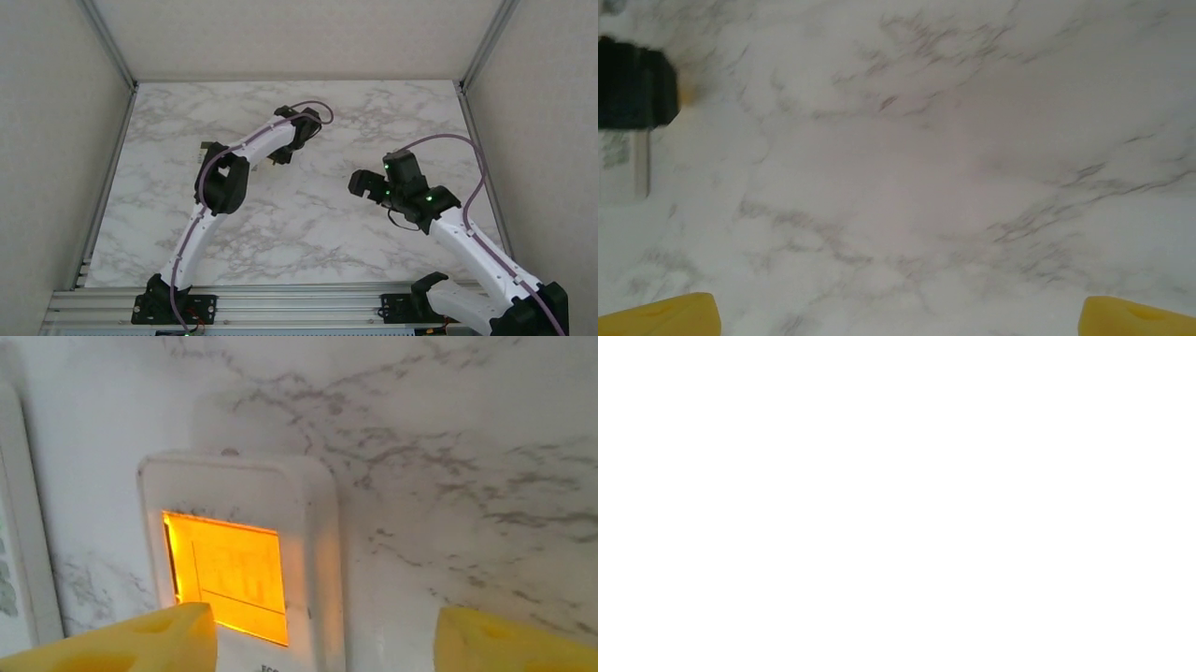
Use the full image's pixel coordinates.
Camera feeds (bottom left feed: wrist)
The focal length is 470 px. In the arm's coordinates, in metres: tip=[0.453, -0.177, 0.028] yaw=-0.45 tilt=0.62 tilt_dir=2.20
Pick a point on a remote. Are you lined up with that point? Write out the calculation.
Remote: at (255, 594)
Spot straight below the gripper: (344, 615)
Offset right in the picture ≈ -0.019 m
Offset up in the picture ≈ 0.002 m
Picture right, in the arm's axes = (cos(yaw), sin(yaw)) = (cos(-0.45), sin(-0.45)) = (0.900, -0.435)
Picture up, in the arm's axes = (-sin(yaw), cos(yaw)) = (0.435, 0.900)
Move = offset right * picture right + offset up * picture up = -0.019 * (0.900, -0.435) + 0.002 * (0.435, 0.900) = (-0.016, 0.010) m
Target = tip + move = (0.453, -0.177) + (-0.016, 0.010) = (0.437, -0.167) m
Distance to move = sqrt((-0.016)^2 + 0.010^2) = 0.019 m
Lined up (within 0.02 m)? 0.019 < 0.02, so yes
